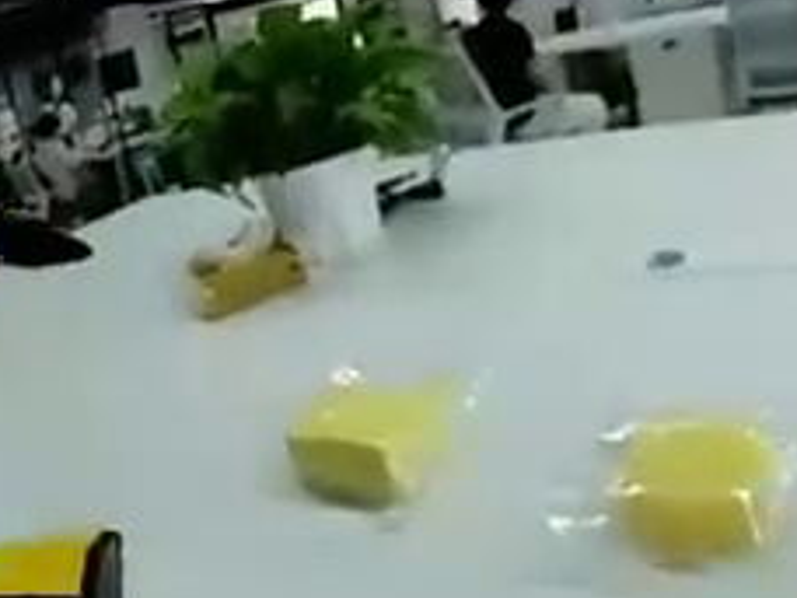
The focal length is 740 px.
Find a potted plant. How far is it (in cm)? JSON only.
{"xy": [295, 106], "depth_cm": 80.0}
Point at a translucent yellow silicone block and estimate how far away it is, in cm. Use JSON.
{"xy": [700, 480], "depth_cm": 31.1}
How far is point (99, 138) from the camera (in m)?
5.378
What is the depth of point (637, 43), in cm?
326.2
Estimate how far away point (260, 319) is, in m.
0.783
